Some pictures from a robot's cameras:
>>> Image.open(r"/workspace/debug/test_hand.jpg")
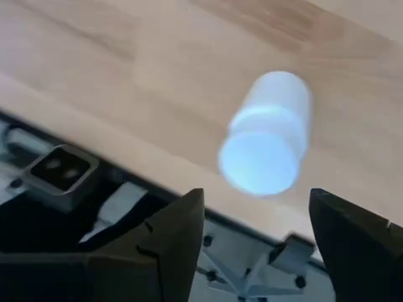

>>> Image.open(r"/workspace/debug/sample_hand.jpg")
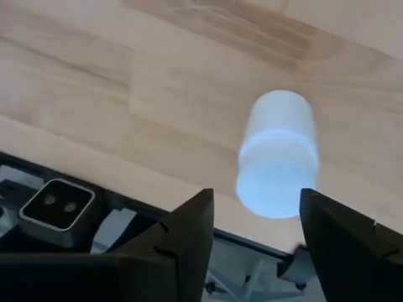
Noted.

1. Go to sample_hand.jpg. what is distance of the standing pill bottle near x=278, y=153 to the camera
4.6 inches, roughly.
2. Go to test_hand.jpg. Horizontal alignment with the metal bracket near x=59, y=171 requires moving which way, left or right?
Left.
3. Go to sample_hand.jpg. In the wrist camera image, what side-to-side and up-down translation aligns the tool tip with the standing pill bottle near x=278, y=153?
Move the gripper 0.4 inches right and 0.5 inches up.
